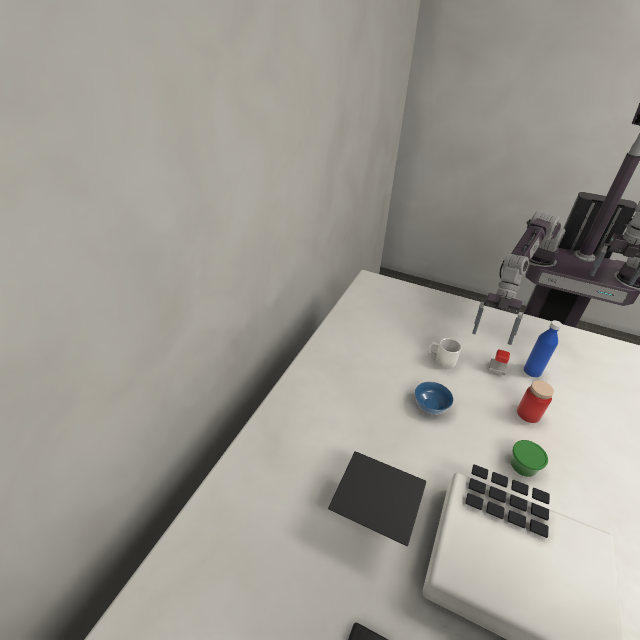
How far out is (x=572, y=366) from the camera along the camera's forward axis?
5.176 ft

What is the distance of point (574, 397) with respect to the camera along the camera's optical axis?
4.779 ft

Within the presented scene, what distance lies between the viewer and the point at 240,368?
1693 mm

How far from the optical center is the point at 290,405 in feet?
4.523

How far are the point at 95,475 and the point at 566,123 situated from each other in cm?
303.9

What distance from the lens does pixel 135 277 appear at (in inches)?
40.33

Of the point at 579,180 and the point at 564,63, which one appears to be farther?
the point at 579,180

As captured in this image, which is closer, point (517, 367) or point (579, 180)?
point (517, 367)

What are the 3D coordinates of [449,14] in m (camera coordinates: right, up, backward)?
(0.779, 1.838, -2.531)

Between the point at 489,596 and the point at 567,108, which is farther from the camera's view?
the point at 567,108

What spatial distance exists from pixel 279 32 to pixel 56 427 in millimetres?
1243

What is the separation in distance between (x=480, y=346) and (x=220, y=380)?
1.009 meters

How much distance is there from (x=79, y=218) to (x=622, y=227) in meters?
2.056

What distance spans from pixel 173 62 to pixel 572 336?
169.1 cm

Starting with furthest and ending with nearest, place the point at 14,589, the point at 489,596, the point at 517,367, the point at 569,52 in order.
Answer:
the point at 569,52, the point at 517,367, the point at 14,589, the point at 489,596

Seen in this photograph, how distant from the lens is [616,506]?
115.1 cm

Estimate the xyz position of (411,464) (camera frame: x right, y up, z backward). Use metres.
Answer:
(0.267, -0.421, -1.226)

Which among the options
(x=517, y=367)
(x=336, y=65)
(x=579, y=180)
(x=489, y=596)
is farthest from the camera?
(x=579, y=180)

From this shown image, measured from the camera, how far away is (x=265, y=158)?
140.1 centimetres

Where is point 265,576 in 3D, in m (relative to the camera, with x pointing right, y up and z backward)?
(-0.127, -0.598, -0.981)

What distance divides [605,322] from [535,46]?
197.5cm

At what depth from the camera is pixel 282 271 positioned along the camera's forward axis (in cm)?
178.5

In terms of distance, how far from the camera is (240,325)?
5.203ft
